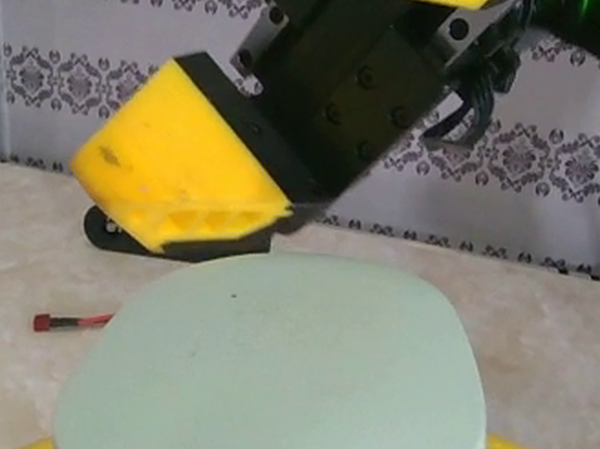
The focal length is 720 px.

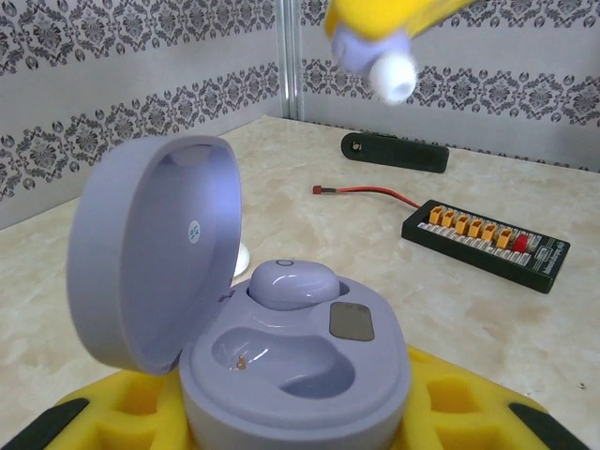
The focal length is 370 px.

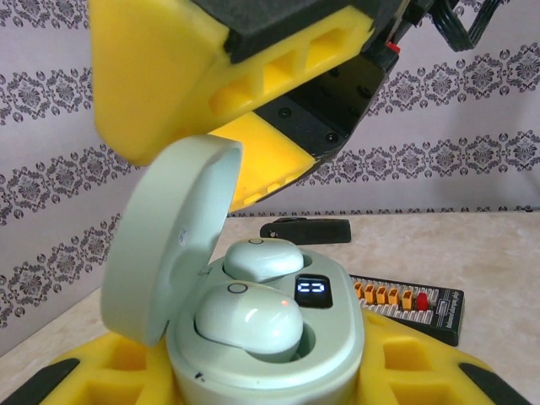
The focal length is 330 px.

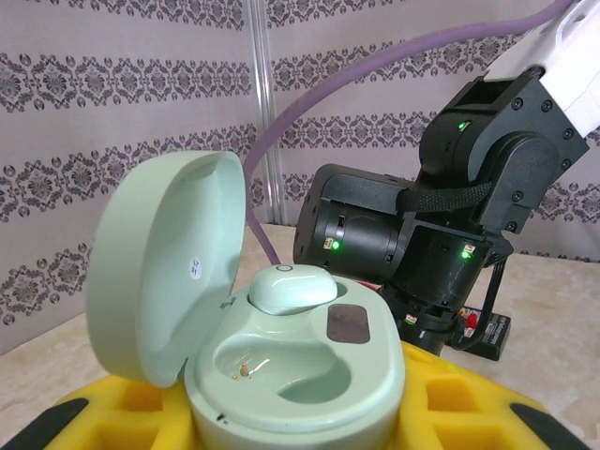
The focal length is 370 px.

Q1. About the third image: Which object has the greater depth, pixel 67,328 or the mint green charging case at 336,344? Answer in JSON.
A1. {"value": "pixel 67,328"}

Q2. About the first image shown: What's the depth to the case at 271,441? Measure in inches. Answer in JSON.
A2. {"value_in": 2.3}

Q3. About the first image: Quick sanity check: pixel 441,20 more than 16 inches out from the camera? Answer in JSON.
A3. {"value": false}

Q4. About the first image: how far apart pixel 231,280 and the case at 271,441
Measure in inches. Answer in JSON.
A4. {"value_in": 1.2}

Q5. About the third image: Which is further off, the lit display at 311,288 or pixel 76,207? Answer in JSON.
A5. {"value": "pixel 76,207"}

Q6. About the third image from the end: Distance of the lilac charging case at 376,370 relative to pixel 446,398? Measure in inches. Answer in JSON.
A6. {"value_in": 0.8}

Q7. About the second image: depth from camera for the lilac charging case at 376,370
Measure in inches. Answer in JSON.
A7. {"value_in": 2.3}

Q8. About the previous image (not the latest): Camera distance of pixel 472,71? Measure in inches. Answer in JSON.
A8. {"value_in": 21.2}

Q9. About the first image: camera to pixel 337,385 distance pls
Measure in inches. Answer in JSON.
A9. {"value_in": 2.6}

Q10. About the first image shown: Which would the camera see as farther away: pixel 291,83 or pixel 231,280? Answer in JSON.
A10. {"value": "pixel 291,83"}

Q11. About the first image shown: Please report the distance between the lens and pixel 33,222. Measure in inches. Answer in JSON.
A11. {"value_in": 25.3}

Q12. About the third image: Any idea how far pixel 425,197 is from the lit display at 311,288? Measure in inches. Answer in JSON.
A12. {"value_in": 25.7}

